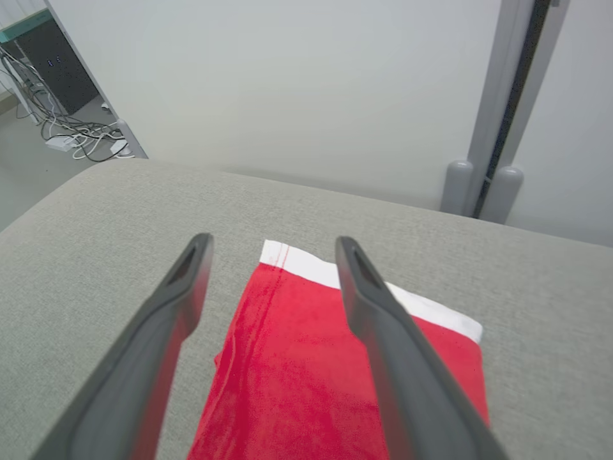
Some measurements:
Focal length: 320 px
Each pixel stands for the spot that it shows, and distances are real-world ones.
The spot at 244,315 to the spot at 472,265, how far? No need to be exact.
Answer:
20 centimeters
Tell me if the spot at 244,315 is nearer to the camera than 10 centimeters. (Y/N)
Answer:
N
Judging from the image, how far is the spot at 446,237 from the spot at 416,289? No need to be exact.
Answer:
7 centimeters
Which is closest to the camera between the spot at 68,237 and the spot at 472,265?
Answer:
the spot at 472,265
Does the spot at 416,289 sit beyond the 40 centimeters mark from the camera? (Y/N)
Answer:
N
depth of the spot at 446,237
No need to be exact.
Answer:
30 centimeters
